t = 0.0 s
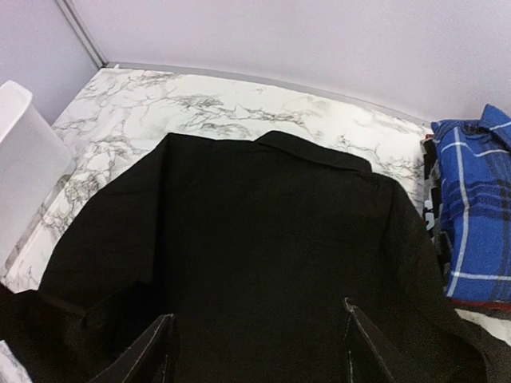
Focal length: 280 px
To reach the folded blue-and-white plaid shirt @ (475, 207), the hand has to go right.
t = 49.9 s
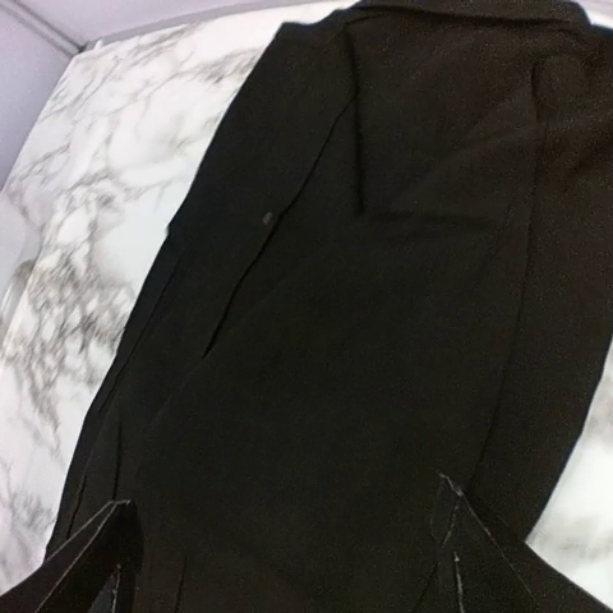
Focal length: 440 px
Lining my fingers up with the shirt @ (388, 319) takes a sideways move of 0.051 metres right.
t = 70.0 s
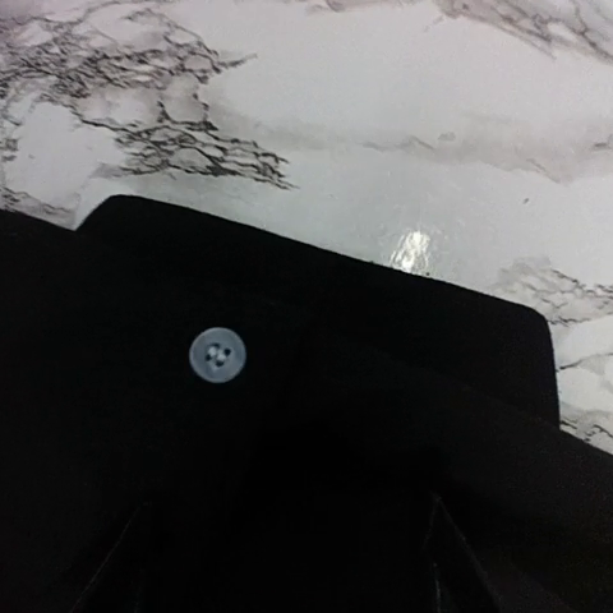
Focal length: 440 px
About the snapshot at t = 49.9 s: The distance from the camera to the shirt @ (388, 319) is 0.198 metres.
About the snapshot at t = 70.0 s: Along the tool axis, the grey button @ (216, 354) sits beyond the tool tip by 0.037 metres.
